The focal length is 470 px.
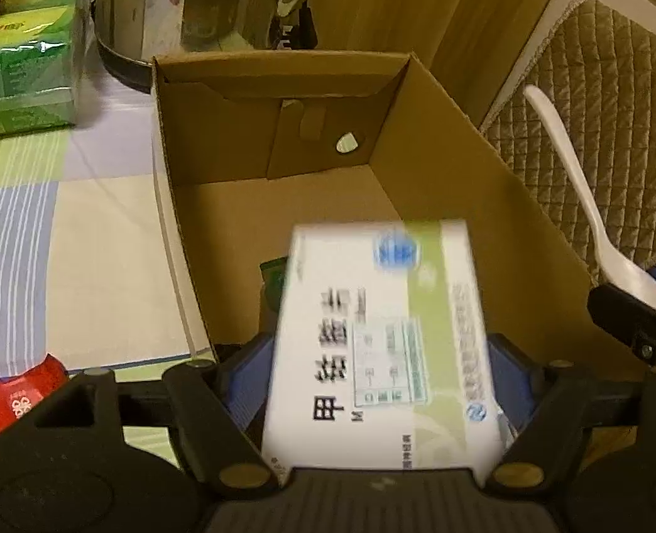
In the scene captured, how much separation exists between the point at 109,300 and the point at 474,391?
271 mm

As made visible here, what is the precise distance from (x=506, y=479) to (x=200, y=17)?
0.43 m

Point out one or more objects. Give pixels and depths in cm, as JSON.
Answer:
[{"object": "white medicine box", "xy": [380, 350], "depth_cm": 12.9}, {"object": "red packet", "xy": [22, 394], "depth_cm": 23.5}, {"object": "open cardboard box", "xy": [292, 212], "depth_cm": 38.5}]

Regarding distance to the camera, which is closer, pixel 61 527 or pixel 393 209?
pixel 61 527

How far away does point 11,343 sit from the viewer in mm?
260

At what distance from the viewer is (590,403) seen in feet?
0.26

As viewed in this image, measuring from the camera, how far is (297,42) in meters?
0.46

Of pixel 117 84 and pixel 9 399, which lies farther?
pixel 117 84

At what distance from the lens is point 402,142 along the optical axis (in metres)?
0.38

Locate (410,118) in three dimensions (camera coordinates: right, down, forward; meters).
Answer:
(0.063, -0.117, 0.357)

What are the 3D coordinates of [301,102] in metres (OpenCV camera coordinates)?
(-0.022, -0.121, 0.336)

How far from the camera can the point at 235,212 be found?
0.38 metres

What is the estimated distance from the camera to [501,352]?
12.6 cm

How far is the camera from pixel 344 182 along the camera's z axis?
16.23 inches

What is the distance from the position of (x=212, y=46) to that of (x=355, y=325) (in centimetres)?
37.2

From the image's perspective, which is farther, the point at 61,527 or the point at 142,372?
the point at 142,372

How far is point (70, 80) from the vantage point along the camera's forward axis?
1.110ft

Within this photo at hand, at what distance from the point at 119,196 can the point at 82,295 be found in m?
0.10
